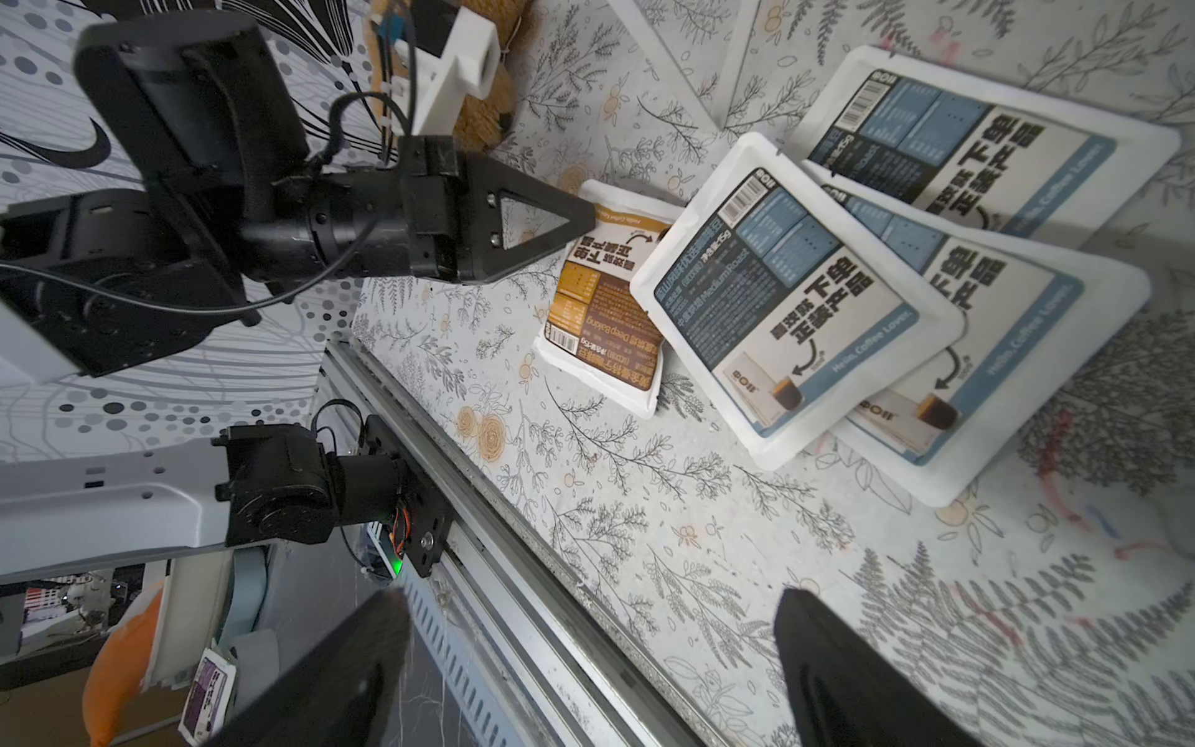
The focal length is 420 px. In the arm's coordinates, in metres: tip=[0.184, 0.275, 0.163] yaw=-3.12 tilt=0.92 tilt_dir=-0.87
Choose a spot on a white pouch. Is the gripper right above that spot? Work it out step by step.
White pouch: pixel (794, 320)
Where the gripper would land: (787, 535)
Offset right in the image ≈ 0.021 m
Offset up in the image ≈ 0.092 m
Image right, in the arm's axes = (cos(yaw), sin(yaw)) = (cos(-3.12), sin(-3.12)) = (-1.000, -0.022)
Image up, in the arm's axes = (-sin(yaw), cos(yaw)) = (0.022, -1.000)
Move = offset right * image right + offset up * image up = 0.021 * (-1.000, -0.022) + 0.092 * (0.022, -1.000) = (-0.019, -0.092) m
Goal = tip + move = (0.184, 0.275) + (-0.019, -0.092) = (0.165, 0.183) m
Distance to move = sqrt((-0.019)^2 + (-0.092)^2) = 0.094 m
Lined up (within 0.02 m)? 0.094 >= 0.02, so no
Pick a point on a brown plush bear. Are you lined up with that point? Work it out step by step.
Brown plush bear: pixel (487, 117)
Where the gripper would land: (787, 535)
Offset right in the image ≈ -0.215 m
Offset up in the image ≈ 0.317 m
Image right, in the arm's axes = (cos(yaw), sin(yaw)) = (cos(-3.12), sin(-3.12)) = (-1.000, -0.022)
Image up, in the arm's axes = (-sin(yaw), cos(yaw)) = (0.022, -1.000)
Move = offset right * image right + offset up * image up = -0.215 * (-1.000, -0.022) + 0.317 * (0.022, -1.000) = (0.222, -0.312) m
Goal = tip + move = (0.184, 0.275) + (0.222, -0.312) = (0.406, -0.037) m
Distance to move = sqrt(0.222^2 + (-0.312)^2) = 0.383 m
Lined up (within 0.02 m)? 0.383 >= 0.02, so no
